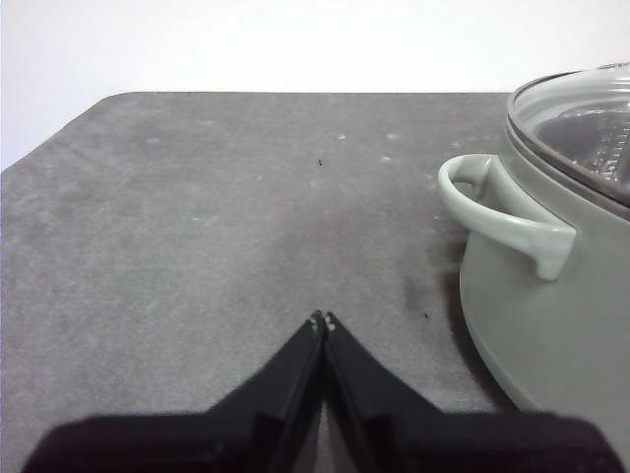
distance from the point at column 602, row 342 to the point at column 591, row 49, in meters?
0.713 meters

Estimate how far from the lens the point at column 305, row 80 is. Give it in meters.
0.727 meters

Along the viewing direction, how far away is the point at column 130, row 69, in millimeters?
711 millimeters

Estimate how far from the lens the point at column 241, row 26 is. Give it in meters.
0.681 meters

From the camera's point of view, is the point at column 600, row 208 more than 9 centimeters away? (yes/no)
yes

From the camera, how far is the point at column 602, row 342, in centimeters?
17.4 centimeters

